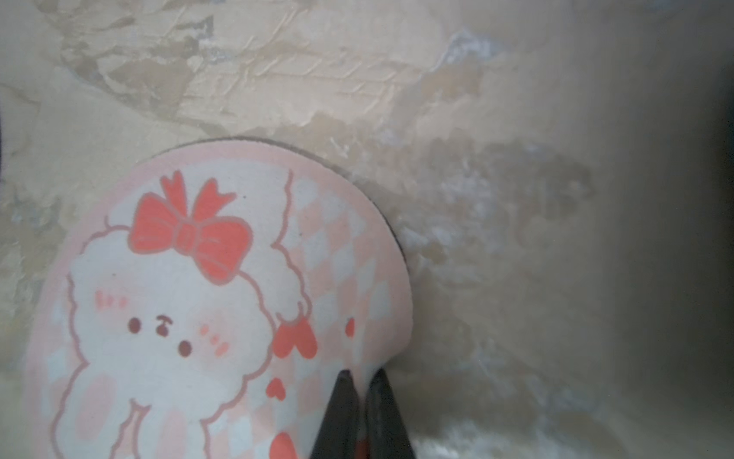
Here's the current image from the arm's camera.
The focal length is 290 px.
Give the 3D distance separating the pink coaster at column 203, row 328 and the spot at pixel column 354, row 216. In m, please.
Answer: 0.073 metres.
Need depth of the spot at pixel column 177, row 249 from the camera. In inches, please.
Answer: 4.7 inches.
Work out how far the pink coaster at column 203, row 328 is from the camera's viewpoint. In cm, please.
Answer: 11.5 centimetres.
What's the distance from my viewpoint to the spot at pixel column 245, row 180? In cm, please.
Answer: 11.7 centimetres.
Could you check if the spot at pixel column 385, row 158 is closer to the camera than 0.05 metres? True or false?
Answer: False.
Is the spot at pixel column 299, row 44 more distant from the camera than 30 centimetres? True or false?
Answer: False.
